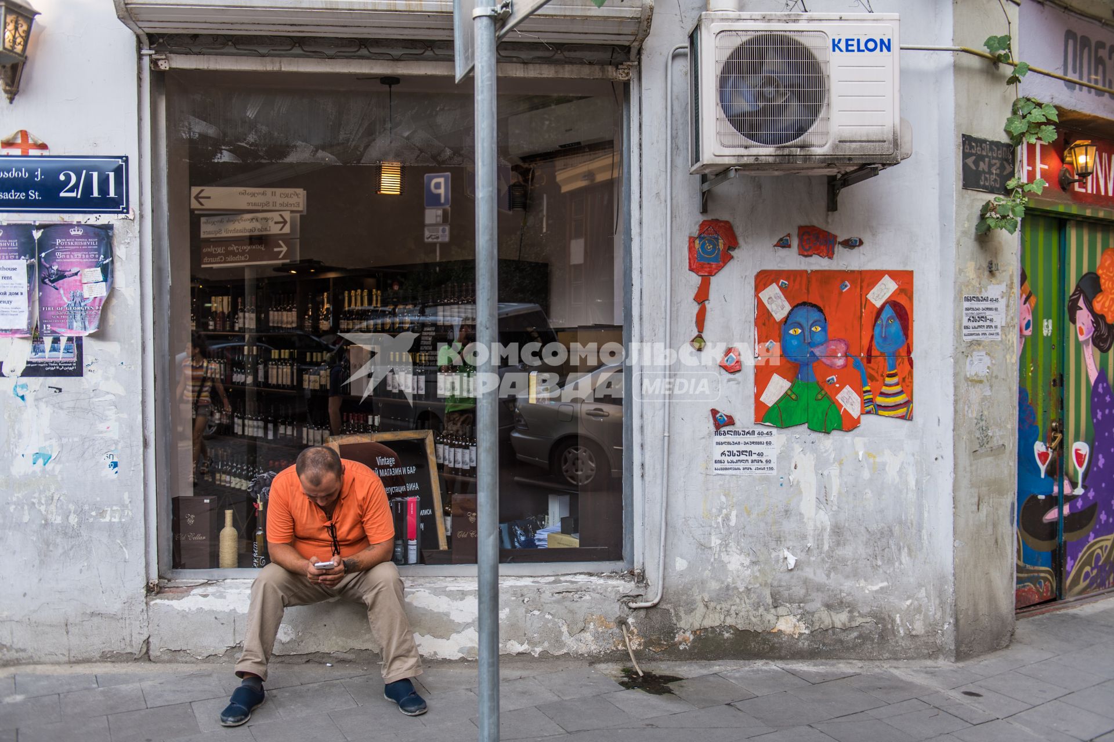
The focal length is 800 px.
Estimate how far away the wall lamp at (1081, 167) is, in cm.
549.6
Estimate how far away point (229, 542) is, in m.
4.766
